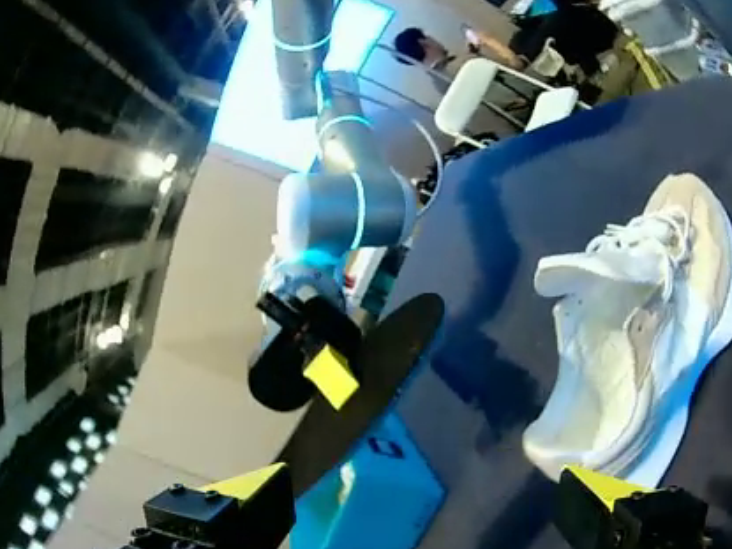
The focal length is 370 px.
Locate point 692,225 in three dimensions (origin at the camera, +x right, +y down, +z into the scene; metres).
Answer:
(0.247, -0.051, 0.206)

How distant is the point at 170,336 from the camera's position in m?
2.564

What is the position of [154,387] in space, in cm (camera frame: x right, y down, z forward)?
(-160.6, 75.3, 236.4)

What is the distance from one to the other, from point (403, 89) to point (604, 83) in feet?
3.991

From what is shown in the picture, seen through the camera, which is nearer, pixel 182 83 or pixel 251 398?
pixel 251 398

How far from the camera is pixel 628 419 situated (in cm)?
18.2

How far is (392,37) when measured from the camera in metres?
1.713

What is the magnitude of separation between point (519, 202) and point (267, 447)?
2.520m

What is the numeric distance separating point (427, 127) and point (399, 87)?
31.7 centimetres

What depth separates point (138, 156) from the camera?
184.61 inches

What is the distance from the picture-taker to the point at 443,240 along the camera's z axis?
87.6 cm

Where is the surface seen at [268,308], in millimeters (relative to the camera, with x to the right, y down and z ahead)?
(-78, 25, 292)

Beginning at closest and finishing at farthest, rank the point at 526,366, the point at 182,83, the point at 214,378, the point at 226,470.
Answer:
the point at 526,366 < the point at 226,470 < the point at 214,378 < the point at 182,83

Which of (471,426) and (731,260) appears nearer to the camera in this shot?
(731,260)

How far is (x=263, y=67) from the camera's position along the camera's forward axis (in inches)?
65.73

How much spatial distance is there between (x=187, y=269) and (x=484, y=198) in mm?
2261

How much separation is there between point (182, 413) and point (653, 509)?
2.843 metres

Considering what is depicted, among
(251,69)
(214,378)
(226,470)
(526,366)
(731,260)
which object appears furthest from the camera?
(214,378)

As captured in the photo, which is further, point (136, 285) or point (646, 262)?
point (136, 285)

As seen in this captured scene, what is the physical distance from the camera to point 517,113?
1846 mm

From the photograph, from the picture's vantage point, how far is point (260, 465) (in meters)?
2.344

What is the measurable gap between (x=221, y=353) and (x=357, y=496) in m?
2.483

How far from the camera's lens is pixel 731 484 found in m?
0.131
